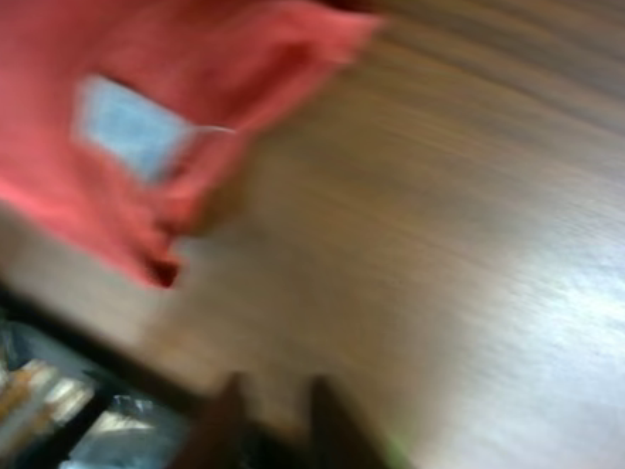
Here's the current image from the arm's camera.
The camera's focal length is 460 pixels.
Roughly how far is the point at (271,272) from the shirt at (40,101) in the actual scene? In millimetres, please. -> Looks like 144mm.
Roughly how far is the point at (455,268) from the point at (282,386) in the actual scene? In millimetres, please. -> Looks like 168mm.
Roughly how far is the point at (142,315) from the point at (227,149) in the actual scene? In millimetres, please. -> Looks like 221mm.
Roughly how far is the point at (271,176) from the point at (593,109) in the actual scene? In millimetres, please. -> Looks like 130mm.
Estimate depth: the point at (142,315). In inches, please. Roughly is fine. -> Depth: 14in.
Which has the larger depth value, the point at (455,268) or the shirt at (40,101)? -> The point at (455,268) is further away.
